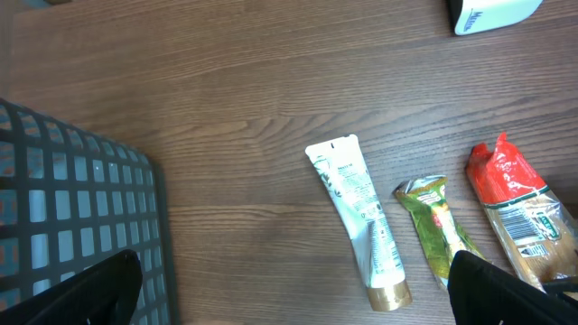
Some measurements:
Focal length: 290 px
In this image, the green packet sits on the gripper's right.
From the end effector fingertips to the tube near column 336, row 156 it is 0.286 m.
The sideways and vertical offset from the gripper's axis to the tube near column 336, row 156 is 0.059 m right and 0.084 m down.
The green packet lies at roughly 0.328 m from the camera.
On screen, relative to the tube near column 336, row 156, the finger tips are lower.
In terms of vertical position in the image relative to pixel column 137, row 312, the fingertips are further up.
